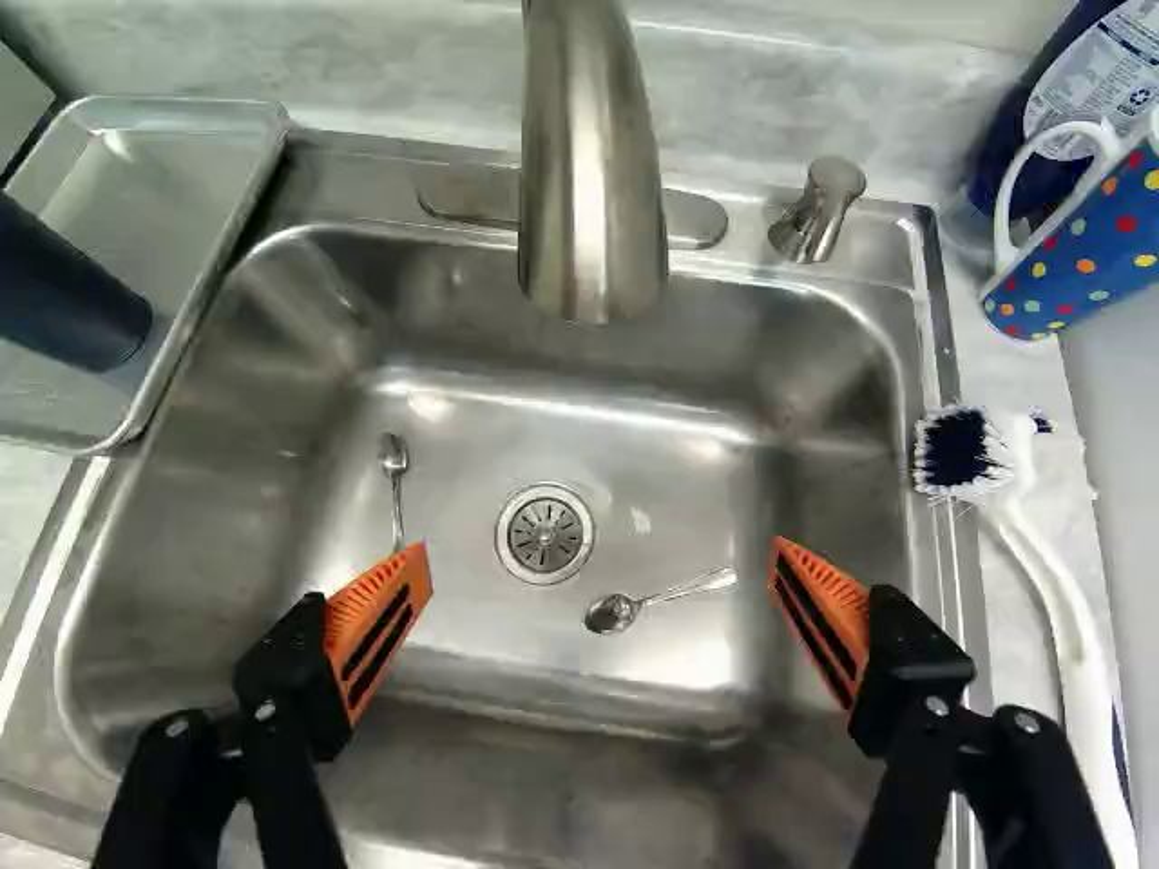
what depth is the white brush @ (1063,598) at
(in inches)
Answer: 10.1 in
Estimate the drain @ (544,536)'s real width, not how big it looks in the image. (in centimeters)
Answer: 11.4 cm
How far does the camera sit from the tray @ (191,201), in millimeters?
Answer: 365 mm
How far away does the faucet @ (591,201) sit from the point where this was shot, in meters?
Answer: 0.128 m
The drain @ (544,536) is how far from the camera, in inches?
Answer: 20.0 in
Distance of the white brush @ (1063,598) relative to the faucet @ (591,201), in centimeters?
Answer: 35.4 cm
